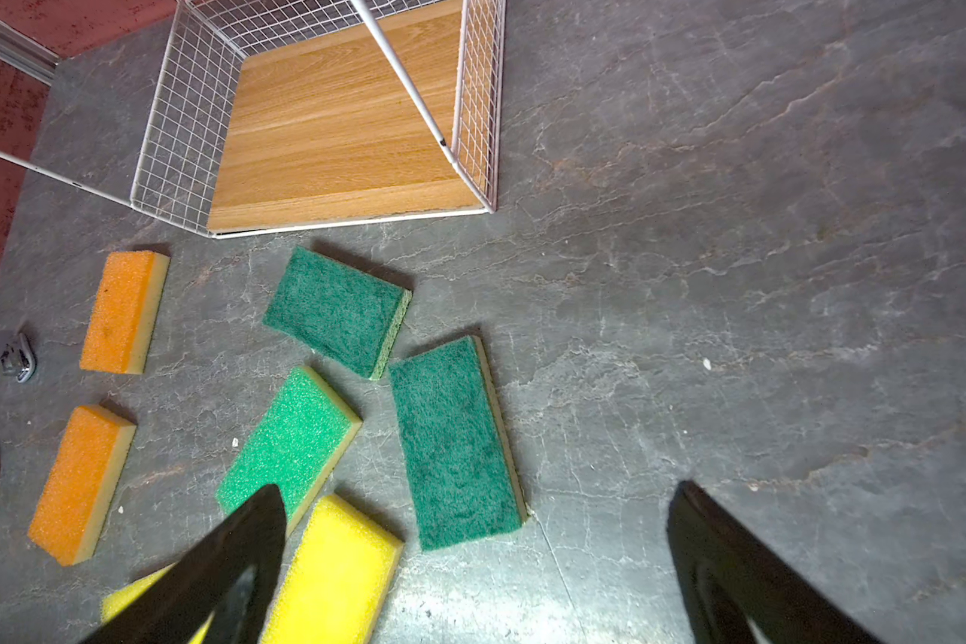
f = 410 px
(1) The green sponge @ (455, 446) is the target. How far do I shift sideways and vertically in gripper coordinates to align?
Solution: The gripper should go 0.7 centimeters left and 12.2 centimeters down.
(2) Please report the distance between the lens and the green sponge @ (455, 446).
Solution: Close to 26.4 centimeters.
